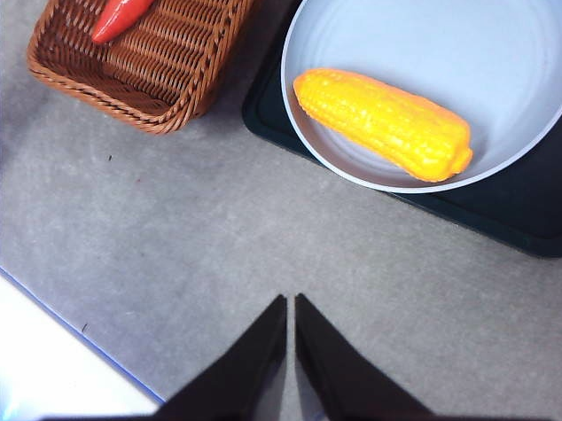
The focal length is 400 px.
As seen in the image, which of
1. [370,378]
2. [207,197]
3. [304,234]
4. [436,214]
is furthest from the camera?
[207,197]

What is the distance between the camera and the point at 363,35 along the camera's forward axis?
319mm

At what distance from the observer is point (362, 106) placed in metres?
0.27

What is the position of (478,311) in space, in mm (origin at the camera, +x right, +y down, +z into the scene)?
(129, 66, 260)

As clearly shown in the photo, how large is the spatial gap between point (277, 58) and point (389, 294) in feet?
0.70

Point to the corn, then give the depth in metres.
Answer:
[383, 123], 0.261 metres

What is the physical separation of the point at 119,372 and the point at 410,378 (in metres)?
0.24

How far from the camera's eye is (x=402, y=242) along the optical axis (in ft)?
0.93

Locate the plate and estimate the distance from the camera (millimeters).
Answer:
(353,35), 322 millimeters

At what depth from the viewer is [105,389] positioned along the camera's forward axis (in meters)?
0.34

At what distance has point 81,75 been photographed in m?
0.37

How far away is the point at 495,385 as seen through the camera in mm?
250

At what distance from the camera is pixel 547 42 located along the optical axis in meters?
0.27

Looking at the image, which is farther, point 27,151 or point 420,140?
point 27,151

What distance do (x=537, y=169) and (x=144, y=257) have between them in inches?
12.26

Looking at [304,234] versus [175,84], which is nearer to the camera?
[304,234]

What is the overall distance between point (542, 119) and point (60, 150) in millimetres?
422

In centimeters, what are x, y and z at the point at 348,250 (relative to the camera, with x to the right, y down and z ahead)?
(5.1, 3.0, 29.6)

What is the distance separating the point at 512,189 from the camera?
0.26m
